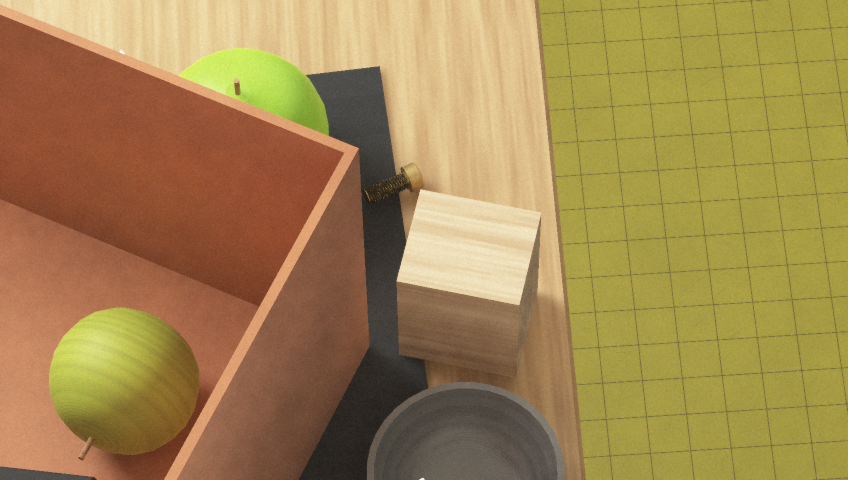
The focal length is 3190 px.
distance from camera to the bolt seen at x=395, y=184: 4.6 feet
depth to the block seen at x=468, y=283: 4.3 feet
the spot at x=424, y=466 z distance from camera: 4.4 feet
